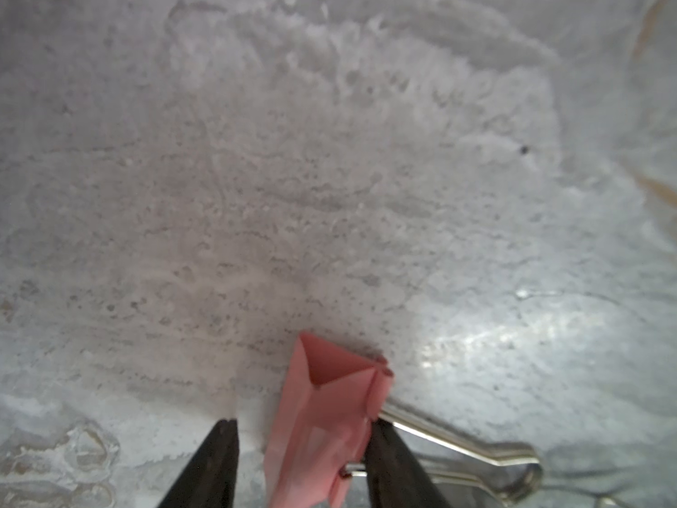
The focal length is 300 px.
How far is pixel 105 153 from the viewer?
7.1 cm

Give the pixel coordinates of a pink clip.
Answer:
(320, 415)

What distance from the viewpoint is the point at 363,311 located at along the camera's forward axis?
0.272ft

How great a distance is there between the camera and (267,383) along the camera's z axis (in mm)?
90

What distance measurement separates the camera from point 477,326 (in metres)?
0.08

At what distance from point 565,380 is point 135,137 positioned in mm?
126

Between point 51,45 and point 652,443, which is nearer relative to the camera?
point 51,45

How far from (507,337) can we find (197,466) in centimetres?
8.3

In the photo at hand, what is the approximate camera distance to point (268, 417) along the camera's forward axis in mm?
94

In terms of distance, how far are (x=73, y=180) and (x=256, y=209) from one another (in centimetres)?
5.0

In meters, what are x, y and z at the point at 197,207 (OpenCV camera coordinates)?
(-0.037, -0.011, 0.075)

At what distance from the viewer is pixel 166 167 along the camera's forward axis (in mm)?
72

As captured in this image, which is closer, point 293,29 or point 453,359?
point 293,29

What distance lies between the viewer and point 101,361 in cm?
9.0

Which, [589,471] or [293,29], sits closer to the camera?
[293,29]

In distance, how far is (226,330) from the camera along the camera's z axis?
8.5 centimetres

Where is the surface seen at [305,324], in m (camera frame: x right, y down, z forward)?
(-0.010, 0.019, 0.084)

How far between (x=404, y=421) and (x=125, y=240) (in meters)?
0.09
